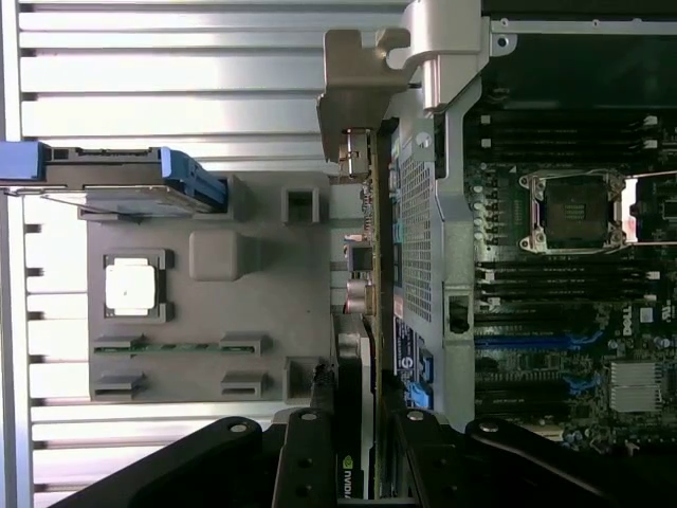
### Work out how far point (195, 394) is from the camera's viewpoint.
37.7cm.

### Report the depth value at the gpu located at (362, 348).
13.6cm.

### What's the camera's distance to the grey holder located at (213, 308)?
37.8cm.

